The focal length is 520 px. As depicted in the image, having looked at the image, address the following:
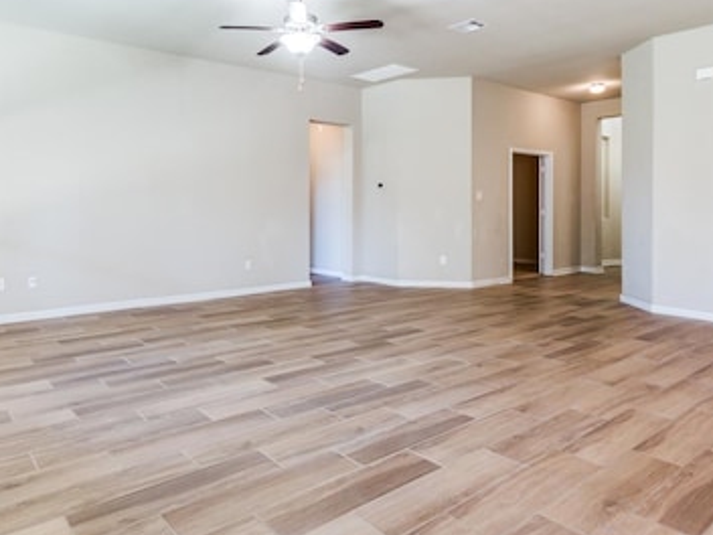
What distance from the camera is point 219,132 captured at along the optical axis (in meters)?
6.23

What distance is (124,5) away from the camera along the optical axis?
4.10m

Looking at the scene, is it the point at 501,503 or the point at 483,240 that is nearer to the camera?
the point at 501,503

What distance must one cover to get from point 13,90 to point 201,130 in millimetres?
2152

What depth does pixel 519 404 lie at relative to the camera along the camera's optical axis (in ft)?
11.2

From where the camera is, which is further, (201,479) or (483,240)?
(483,240)

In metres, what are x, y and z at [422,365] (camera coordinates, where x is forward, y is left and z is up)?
(4.07, -0.42, -0.68)

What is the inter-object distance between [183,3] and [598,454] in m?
4.29

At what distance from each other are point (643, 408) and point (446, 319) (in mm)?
2385

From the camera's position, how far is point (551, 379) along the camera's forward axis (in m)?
3.91

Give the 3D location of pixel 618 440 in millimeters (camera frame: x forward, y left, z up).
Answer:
(3010, -1237, -822)

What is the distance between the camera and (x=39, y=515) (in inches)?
74.7

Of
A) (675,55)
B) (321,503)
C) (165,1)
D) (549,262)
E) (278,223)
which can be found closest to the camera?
(321,503)

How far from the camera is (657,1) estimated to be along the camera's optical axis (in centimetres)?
491

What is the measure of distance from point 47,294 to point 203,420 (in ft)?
10.3

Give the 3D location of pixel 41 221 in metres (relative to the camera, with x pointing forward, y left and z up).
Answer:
(4.77, 3.18, 0.45)

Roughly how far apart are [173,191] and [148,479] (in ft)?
13.9

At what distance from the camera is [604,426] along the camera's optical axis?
10.4 feet

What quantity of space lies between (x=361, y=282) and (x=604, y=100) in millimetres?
5158

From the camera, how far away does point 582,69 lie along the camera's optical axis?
732cm

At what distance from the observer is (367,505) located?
220 cm

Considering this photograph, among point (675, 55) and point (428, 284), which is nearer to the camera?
point (675, 55)

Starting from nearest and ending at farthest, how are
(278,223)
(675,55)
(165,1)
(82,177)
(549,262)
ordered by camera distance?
(165,1), (82,177), (675,55), (278,223), (549,262)
